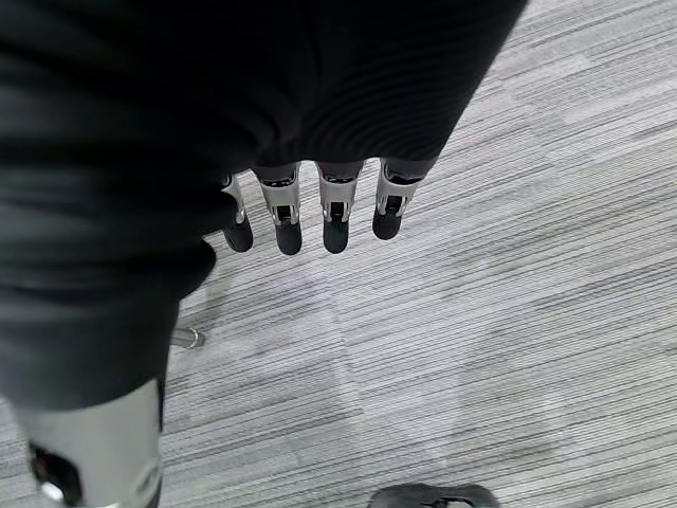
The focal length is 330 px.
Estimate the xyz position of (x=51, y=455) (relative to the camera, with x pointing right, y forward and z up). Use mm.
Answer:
(-50, 61, -34)

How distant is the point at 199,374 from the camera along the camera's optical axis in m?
0.740

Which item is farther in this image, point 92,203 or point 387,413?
point 387,413

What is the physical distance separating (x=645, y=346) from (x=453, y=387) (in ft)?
0.943

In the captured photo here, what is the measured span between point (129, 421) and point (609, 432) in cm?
67.2

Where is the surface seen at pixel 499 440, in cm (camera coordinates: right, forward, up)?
(28.6, 54.2, -27.5)

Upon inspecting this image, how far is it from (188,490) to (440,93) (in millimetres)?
869

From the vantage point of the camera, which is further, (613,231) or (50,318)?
(613,231)

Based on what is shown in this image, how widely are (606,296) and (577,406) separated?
17.8 centimetres

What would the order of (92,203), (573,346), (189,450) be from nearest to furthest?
1. (92,203)
2. (573,346)
3. (189,450)

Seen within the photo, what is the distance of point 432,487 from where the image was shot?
55.9cm

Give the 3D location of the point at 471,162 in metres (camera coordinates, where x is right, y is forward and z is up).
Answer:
(0.277, 0.627, 0.202)

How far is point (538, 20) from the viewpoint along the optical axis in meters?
0.633

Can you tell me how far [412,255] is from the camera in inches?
24.88

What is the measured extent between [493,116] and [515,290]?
1.075ft

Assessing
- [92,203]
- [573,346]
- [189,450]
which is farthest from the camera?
[189,450]

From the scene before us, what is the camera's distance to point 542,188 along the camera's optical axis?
1.914ft

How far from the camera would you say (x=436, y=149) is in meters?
0.093

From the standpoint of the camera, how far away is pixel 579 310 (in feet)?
1.760

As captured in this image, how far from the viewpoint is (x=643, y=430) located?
48.6 cm

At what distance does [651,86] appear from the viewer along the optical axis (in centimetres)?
55.7

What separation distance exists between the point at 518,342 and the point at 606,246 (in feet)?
0.682

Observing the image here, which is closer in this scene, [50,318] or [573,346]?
[50,318]
